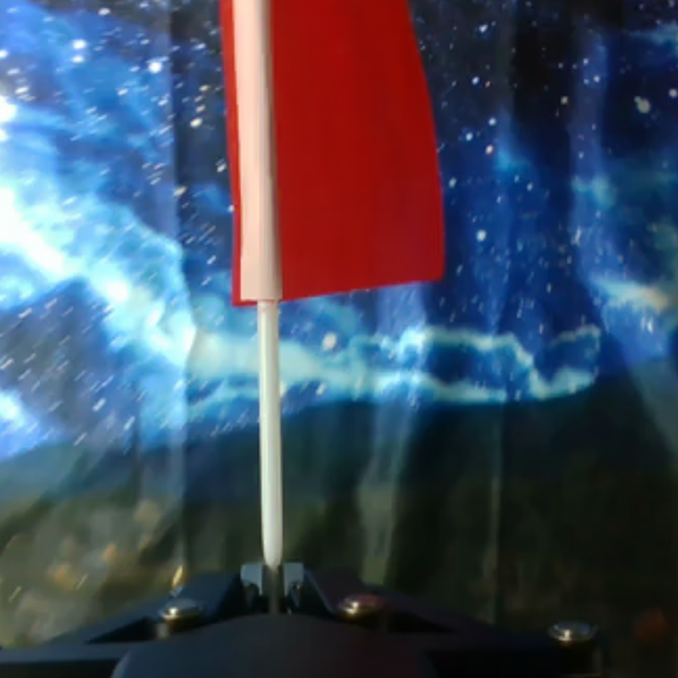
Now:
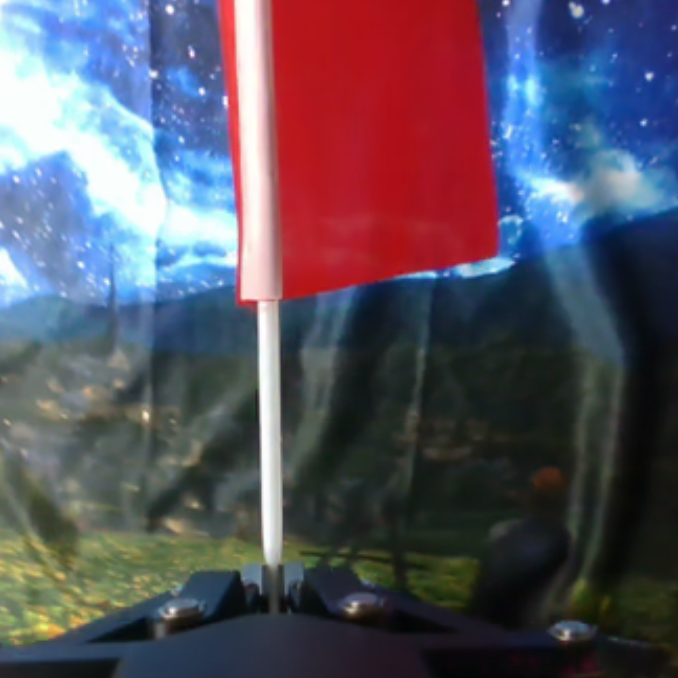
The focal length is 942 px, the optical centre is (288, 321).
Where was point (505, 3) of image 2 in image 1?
[564, 101]
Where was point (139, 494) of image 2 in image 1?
out of view
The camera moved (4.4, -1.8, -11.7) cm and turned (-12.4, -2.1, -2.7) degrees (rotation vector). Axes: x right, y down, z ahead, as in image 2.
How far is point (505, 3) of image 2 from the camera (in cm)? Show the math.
Match in image 1: (564, 101)
Lens distortion: small
Corrected for the turn = (564, 101) rotated by (12.4, 2.1, 2.7) degrees = (641, -118)
Shift in x = 641 − 505 = 136 px
Pixels from centre = 641 − 288 = 353 px
Depth = (focal length × move right − pixels from centre × move ahead) ÷ shift = (942 × 4.4 − 353 × (-11.7)) ÷ 136 = (4144.8 − (-4130.1)) ÷ 136 = 8274.9 ÷ 136 = 60.8 cm
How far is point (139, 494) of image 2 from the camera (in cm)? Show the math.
Match in image 1: out of view, so can't triangulate
Estimated depth ≈ 75.4 cm
